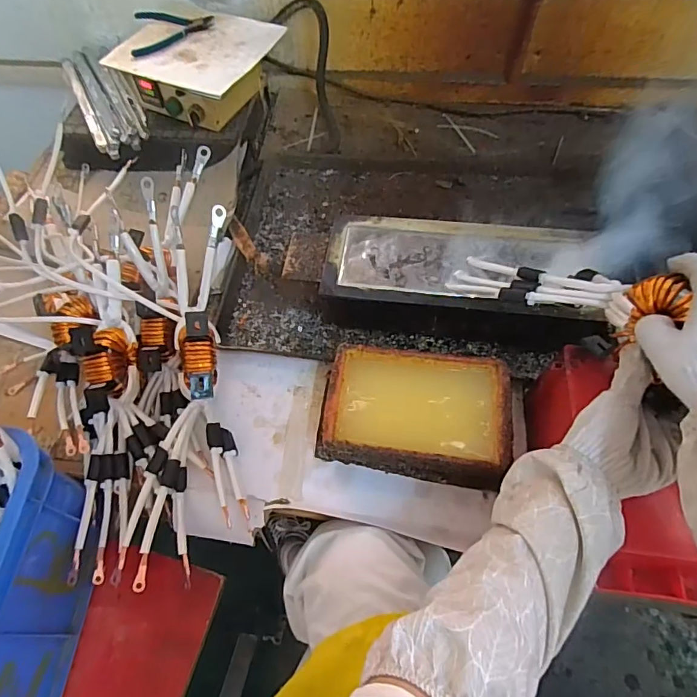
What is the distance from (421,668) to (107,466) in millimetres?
443

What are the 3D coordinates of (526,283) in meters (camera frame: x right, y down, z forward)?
(0.193, -0.070, 0.532)

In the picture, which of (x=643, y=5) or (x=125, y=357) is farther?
(x=643, y=5)

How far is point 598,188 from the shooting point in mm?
657

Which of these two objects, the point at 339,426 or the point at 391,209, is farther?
the point at 391,209

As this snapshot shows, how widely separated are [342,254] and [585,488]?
39.1 cm

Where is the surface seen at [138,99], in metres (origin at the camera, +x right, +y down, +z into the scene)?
(-0.392, -0.460, 0.878)

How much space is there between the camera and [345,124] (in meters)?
0.91

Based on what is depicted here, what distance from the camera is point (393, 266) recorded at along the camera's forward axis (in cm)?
61.5

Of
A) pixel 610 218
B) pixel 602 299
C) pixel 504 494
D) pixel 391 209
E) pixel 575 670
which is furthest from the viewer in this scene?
pixel 575 670

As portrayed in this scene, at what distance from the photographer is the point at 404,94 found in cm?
93.3

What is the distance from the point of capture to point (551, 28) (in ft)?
2.74

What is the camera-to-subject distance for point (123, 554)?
1.673 ft

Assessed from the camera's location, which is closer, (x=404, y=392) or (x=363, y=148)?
(x=404, y=392)

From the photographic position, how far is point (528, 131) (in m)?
0.88

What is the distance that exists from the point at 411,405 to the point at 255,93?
25.87 inches

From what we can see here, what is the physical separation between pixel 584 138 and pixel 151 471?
87.8 centimetres

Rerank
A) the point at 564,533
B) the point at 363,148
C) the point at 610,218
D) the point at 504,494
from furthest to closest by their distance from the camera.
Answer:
the point at 363,148 > the point at 610,218 > the point at 504,494 > the point at 564,533

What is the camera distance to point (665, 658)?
3.663 feet

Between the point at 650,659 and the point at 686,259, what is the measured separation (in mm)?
1143

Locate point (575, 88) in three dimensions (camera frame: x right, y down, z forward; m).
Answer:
(0.410, -0.471, 0.905)

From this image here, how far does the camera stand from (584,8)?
80.6cm

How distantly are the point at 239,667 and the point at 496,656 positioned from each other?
80.8cm
